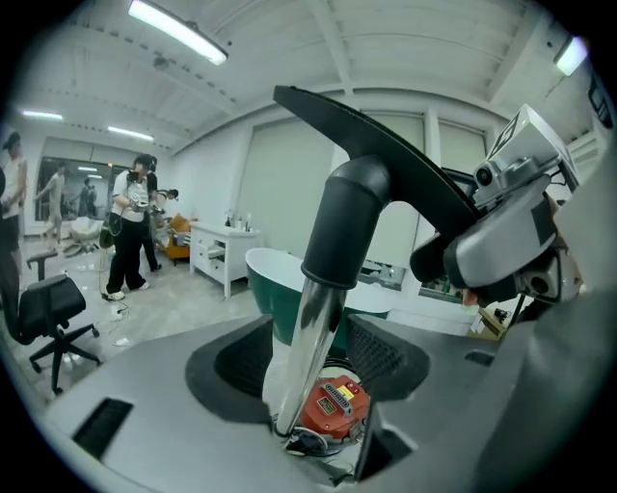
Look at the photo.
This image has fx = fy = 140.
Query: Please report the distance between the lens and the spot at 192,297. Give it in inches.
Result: 51.9 inches
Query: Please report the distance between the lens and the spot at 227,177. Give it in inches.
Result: 84.2 inches
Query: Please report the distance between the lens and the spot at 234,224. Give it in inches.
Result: 78.8 inches
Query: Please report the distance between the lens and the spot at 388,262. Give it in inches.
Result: 57.7 inches
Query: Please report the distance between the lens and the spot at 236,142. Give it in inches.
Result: 81.6 inches
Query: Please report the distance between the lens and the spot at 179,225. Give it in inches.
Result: 99.1 inches
